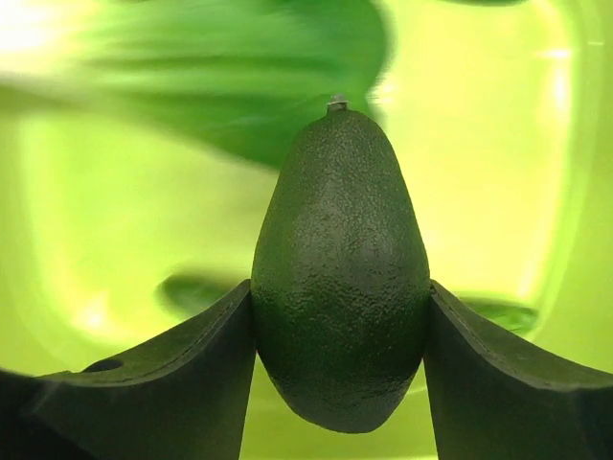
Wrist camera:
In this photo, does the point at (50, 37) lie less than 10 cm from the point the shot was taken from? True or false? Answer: False.
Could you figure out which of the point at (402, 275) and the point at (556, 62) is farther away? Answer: point at (556, 62)
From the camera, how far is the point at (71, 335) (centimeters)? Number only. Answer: 25.2
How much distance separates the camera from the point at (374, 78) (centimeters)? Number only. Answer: 23.1
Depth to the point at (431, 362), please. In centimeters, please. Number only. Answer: 12.2
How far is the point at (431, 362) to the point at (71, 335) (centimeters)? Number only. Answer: 21.8
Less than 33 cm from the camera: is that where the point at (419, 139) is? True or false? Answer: True.
